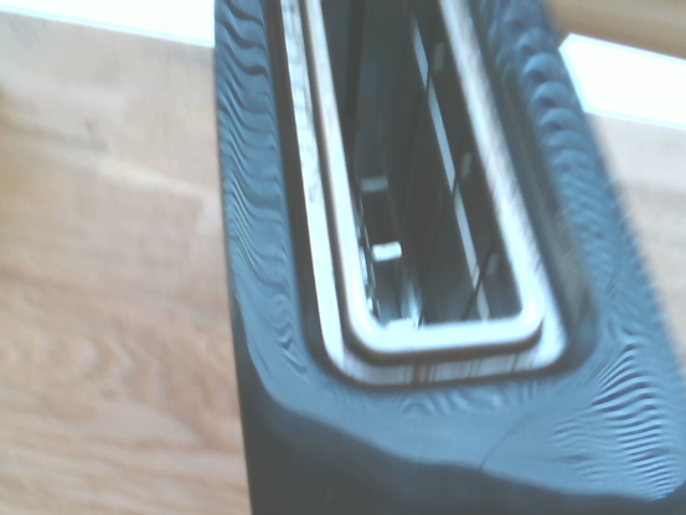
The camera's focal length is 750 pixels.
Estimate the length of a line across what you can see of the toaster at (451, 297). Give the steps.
True span ~ 8.1 cm
Edges: (232, 313), (649, 284)
Span in the image = sqrt((649 - 232)**2 + (313 - 284)**2) = 418 px
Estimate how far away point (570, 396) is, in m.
0.135
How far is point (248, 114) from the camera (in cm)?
16.2
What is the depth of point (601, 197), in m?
0.158
